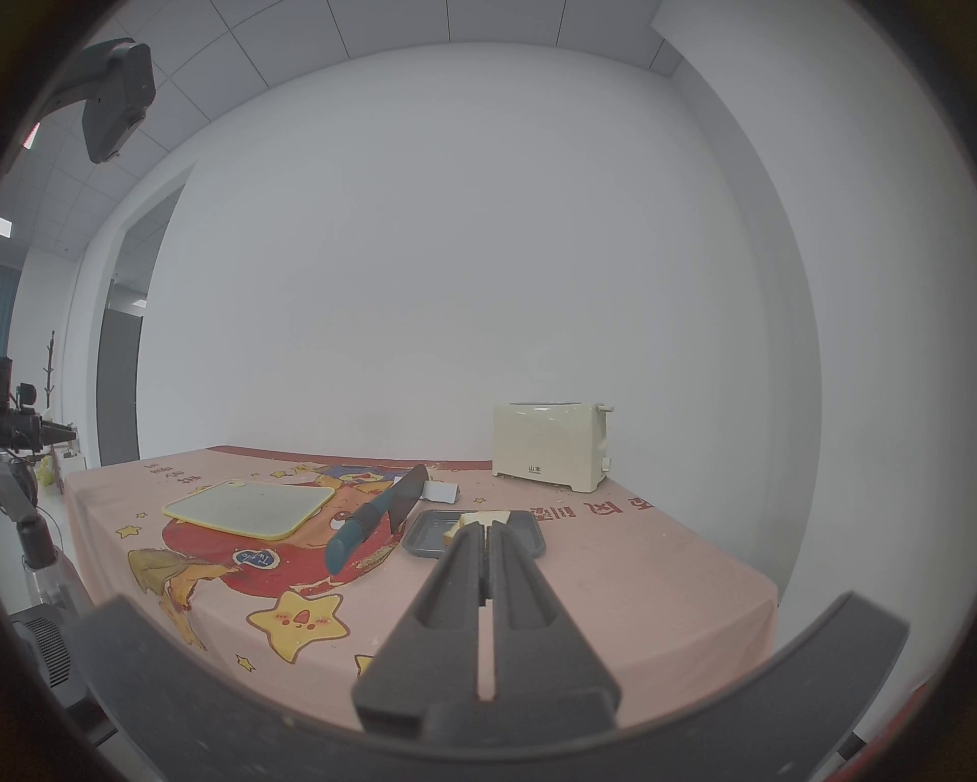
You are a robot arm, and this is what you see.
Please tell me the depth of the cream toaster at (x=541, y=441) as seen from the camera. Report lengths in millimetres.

The depth is 502 millimetres.

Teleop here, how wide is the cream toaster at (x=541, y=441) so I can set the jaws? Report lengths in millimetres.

154 millimetres or so.

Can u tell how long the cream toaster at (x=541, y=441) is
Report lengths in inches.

Roughly 9.2 inches.

